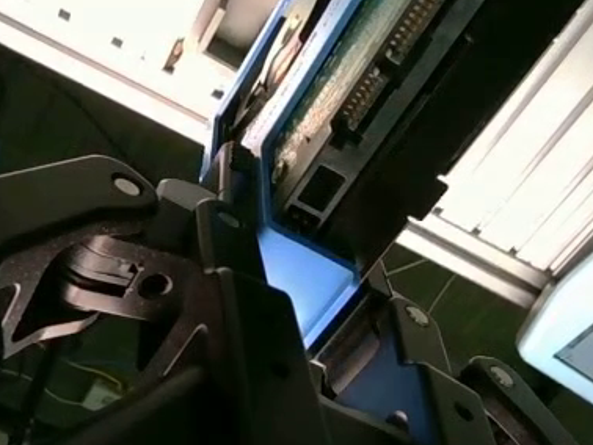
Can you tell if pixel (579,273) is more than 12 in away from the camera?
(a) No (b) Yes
(b)
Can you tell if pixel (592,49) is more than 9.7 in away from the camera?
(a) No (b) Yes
(b)
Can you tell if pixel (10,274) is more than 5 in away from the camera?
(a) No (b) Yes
(a)
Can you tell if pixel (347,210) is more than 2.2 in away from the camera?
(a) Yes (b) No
(a)
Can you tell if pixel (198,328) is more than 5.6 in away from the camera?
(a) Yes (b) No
(b)
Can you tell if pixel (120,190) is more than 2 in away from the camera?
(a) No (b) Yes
(b)
